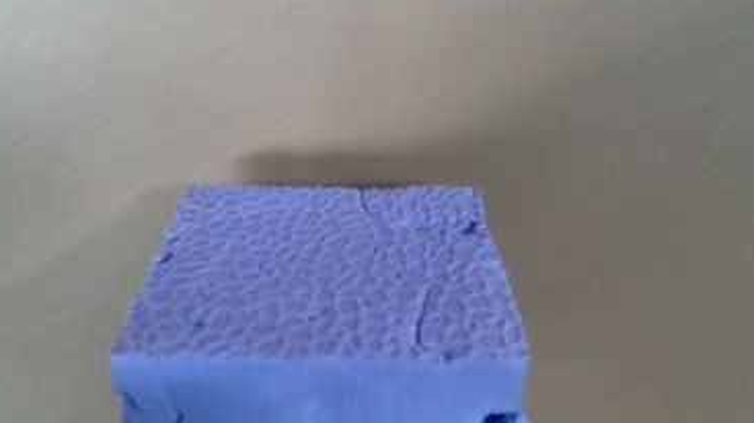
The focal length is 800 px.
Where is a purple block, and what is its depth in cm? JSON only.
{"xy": [321, 358], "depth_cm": 11.1}
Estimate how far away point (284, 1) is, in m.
0.171
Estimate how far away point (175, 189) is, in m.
0.186
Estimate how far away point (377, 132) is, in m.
0.183
